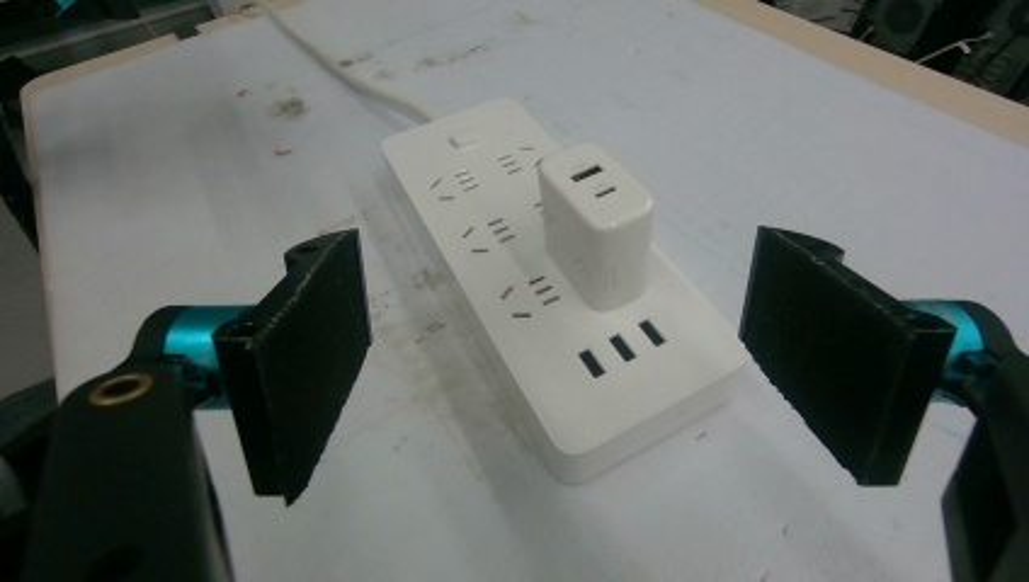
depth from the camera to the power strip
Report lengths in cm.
about 19.7 cm
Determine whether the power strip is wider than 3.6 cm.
yes
